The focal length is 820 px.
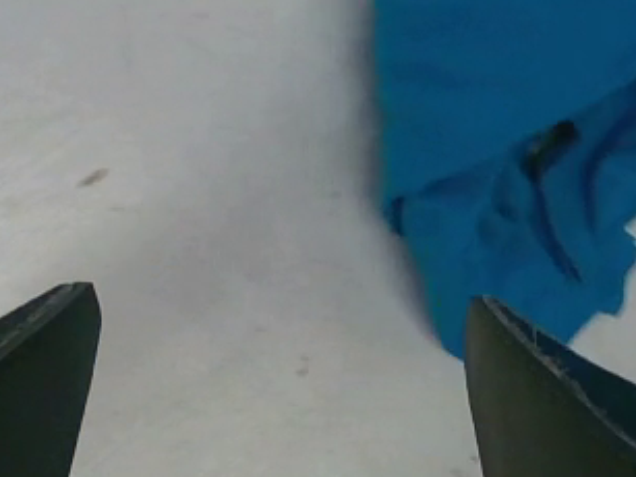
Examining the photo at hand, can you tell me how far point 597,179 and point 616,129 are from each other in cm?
3.0

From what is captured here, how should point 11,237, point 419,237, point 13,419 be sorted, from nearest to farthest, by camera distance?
point 13,419, point 11,237, point 419,237

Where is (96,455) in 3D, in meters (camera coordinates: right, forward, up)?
(-0.098, 0.361, -0.096)

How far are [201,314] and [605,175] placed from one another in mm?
212

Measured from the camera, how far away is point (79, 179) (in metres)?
0.359

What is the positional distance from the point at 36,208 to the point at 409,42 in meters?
0.182

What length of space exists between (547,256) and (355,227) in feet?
0.340

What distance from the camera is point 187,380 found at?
372 millimetres

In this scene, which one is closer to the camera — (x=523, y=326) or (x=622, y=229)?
(x=523, y=326)

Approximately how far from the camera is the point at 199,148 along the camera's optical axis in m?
0.374

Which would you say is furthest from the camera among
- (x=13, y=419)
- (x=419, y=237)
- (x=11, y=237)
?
(x=419, y=237)

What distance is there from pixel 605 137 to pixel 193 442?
0.832 ft

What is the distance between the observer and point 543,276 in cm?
42.0

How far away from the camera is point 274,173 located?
15.12 inches

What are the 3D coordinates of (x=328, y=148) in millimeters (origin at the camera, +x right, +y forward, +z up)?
(5, 391, 43)

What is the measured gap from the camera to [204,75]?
375mm

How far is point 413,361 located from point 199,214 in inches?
5.01

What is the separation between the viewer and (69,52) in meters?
0.358

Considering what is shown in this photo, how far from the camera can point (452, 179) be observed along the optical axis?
385 millimetres

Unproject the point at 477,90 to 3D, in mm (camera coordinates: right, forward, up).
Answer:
(71, 363, 66)

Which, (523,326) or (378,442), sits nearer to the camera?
(523,326)

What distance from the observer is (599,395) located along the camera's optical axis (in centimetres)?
9.7

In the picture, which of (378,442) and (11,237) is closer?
(11,237)
